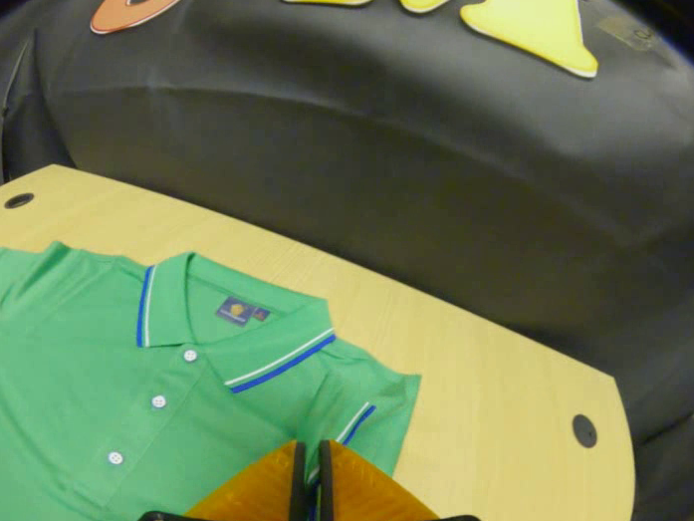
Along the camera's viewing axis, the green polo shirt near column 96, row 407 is 13 cm out.
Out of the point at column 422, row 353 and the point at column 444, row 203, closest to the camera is the point at column 422, row 353.
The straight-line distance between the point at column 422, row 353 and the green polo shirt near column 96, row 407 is 27 cm.
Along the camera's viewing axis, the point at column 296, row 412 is 19 cm out.
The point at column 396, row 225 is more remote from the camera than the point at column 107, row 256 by 10 cm.
